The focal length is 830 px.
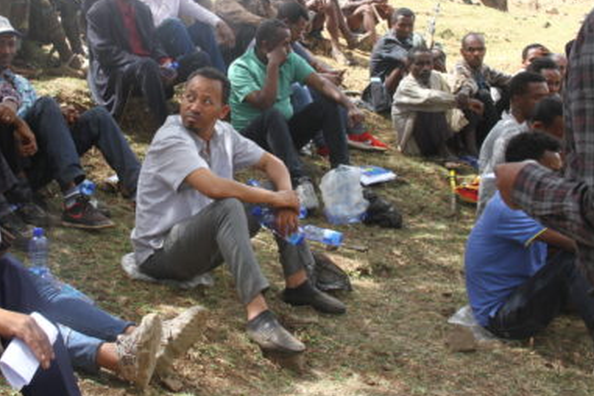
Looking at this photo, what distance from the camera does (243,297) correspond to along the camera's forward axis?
4303 millimetres

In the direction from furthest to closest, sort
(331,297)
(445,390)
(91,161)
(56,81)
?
(56,81)
(91,161)
(331,297)
(445,390)

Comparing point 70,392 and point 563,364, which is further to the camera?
point 563,364

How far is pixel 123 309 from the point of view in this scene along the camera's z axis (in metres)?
4.45

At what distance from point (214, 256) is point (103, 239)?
117 centimetres

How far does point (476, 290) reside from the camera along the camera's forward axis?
495cm

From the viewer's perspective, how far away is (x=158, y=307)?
4557 millimetres

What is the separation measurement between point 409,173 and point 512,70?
14.3 feet

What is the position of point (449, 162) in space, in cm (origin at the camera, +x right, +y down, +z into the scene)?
(160, -37, 880)

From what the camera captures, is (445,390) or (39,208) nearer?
(445,390)

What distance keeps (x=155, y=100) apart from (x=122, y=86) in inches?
13.1

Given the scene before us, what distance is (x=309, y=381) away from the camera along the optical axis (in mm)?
4257

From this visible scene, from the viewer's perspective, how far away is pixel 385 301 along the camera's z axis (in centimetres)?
548

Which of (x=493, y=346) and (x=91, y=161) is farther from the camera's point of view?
(x=91, y=161)

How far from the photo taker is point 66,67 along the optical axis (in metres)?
8.45

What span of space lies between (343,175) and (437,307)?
63.9 inches

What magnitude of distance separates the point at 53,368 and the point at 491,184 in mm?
3448

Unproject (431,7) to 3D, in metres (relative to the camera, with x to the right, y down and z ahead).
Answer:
(2.85, -4.06, 17.62)

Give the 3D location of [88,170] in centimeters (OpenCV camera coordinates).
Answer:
(-164, -21, 645)

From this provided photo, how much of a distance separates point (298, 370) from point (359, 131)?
4904 mm

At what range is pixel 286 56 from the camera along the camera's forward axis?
6997 mm

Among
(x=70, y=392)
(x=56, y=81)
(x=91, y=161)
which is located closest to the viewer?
(x=70, y=392)

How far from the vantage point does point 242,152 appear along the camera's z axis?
5.11 meters
